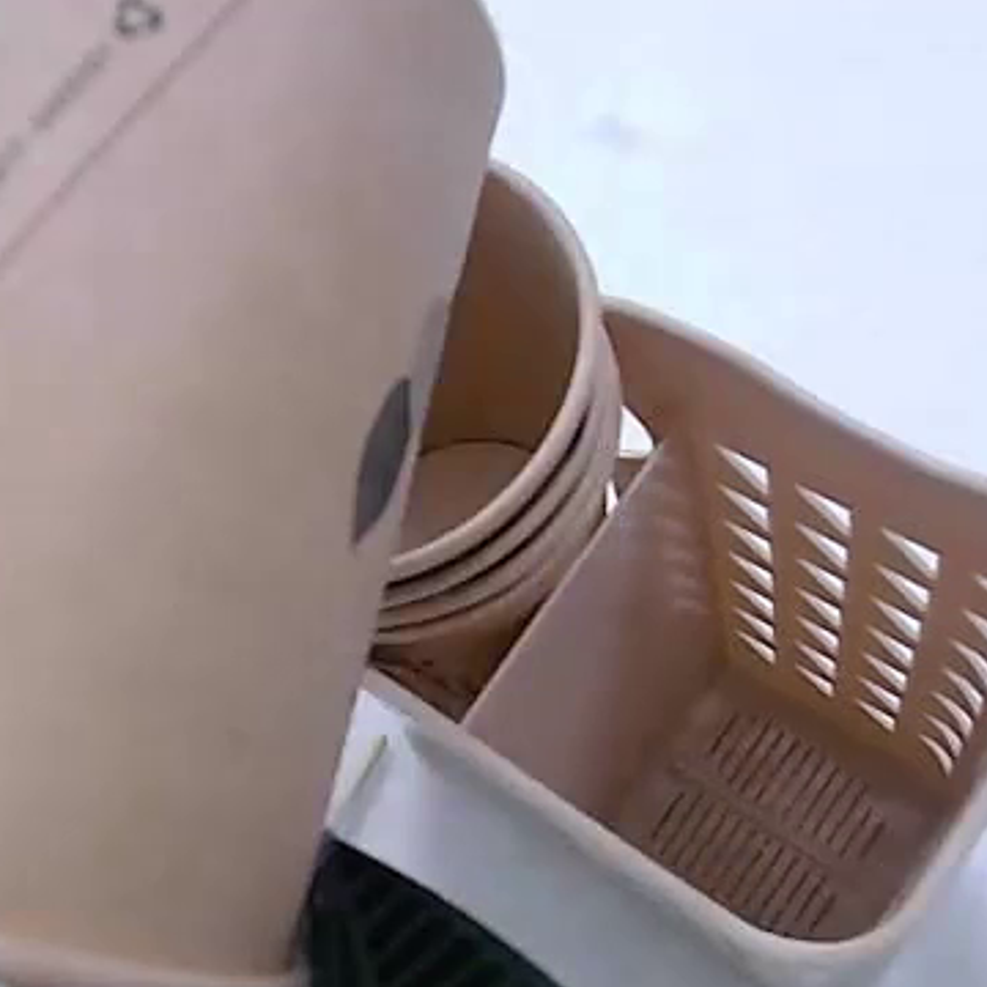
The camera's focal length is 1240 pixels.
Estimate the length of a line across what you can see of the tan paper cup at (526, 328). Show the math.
Physical size ≈ 5.2 cm
Opposite edges: (476, 543), (555, 210)
Size in pixels = √((555 − 476)² + (543 − 210)²) = 342 px
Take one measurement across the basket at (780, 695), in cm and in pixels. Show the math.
Physical size ≈ 7.9 cm
Opposite edges: (656, 898), (878, 433)
Size in pixels = √((878 − 656)² + (898 − 433)²) = 515 px
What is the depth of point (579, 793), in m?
0.284
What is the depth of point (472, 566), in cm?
19.7
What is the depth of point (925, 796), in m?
0.291
